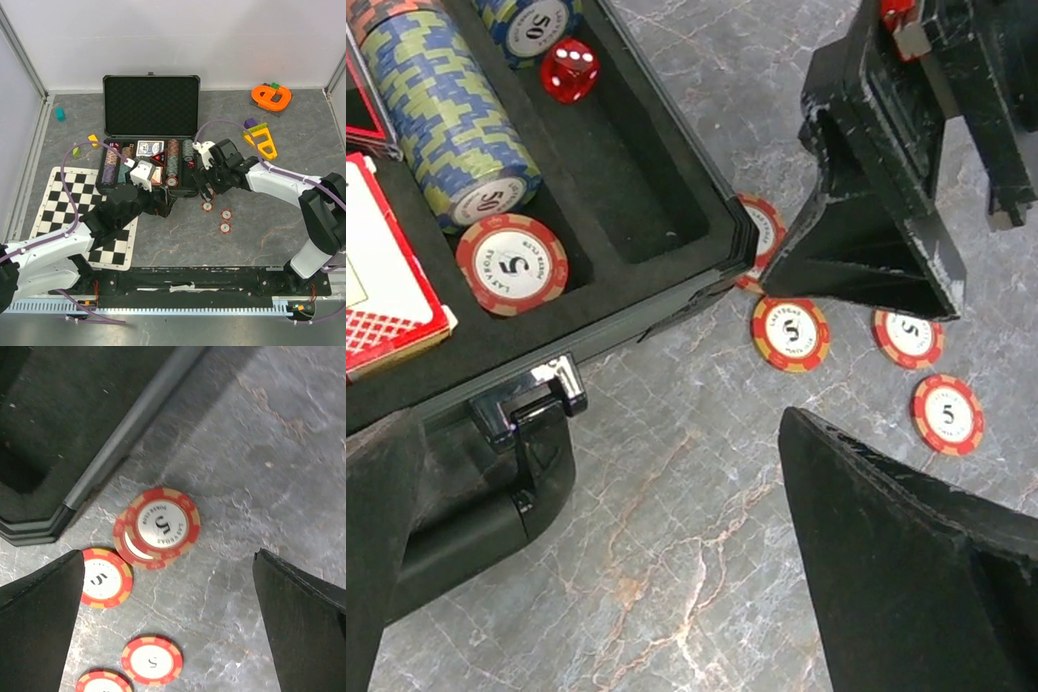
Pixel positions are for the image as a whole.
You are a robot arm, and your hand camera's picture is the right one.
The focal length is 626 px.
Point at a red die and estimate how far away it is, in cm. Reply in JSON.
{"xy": [570, 68], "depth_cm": 24.7}
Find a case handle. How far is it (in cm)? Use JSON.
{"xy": [534, 459], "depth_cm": 20.7}
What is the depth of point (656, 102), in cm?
24.5
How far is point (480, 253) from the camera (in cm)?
21.7
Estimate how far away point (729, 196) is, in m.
0.237
